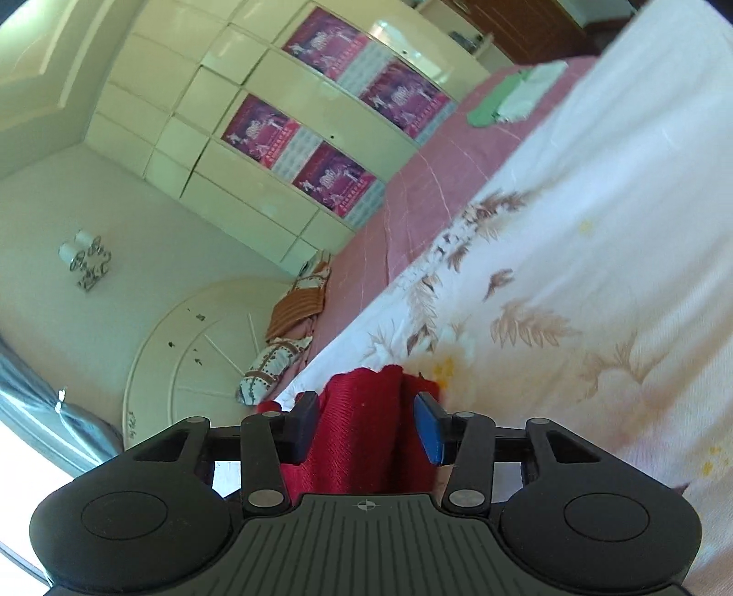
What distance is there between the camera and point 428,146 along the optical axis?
1.432m

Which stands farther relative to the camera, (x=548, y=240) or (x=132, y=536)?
(x=548, y=240)

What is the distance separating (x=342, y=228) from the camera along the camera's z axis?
2282 millimetres

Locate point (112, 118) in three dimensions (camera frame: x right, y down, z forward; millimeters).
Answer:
(-1871, -1454, 1653)

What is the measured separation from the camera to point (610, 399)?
0.094 meters

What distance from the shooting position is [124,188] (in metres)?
1.804

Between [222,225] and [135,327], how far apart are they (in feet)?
3.738

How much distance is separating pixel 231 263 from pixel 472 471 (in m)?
2.272

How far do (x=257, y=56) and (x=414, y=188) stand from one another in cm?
143.9

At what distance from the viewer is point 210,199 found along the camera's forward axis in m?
2.122

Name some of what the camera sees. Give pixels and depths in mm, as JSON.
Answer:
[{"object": "red garment", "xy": [367, 413], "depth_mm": 139}]

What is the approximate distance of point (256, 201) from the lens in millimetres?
2163

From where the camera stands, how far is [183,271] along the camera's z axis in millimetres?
1768

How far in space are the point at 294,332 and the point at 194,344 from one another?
0.495m

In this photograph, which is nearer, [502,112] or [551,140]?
[551,140]

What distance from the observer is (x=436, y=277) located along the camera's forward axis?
9.19 inches

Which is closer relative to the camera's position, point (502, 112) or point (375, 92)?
point (502, 112)

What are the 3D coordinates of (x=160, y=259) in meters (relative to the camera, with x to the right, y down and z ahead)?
(-1.202, -0.336, 1.704)
